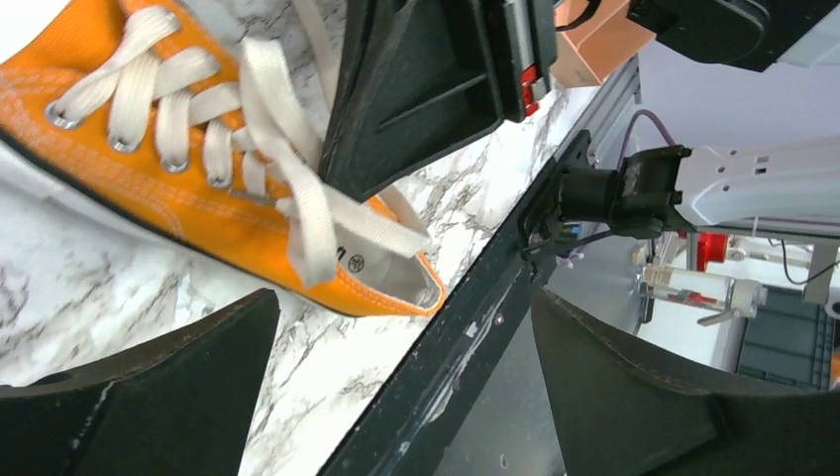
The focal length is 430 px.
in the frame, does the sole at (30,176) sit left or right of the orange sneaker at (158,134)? Left.
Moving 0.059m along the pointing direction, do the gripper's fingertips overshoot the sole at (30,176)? Yes.
